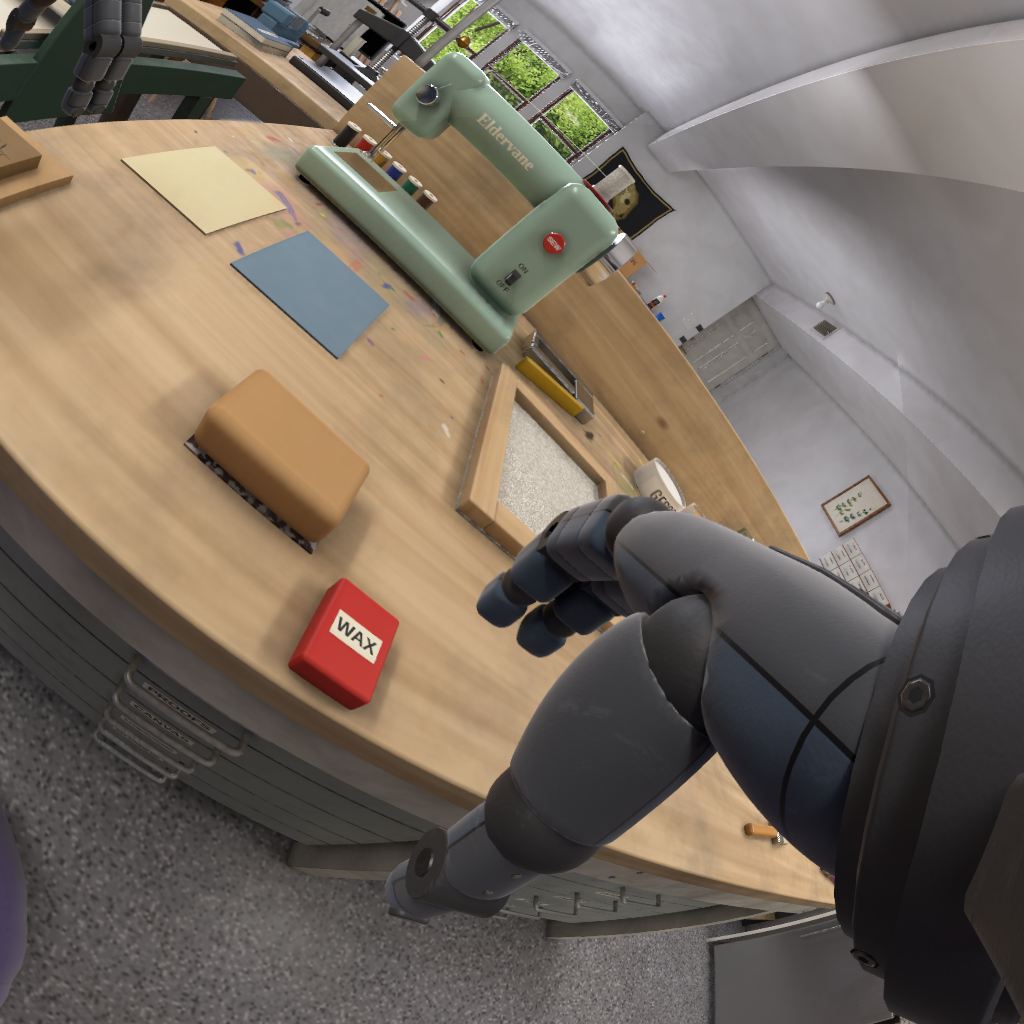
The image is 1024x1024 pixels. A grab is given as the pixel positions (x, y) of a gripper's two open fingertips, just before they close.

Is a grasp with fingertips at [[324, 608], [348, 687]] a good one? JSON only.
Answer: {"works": false, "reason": "too_narrow"}

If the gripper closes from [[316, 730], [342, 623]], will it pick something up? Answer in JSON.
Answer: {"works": false, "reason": "finger_hits_object"}

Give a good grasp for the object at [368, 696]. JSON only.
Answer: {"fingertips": [[292, 609], [385, 678]]}

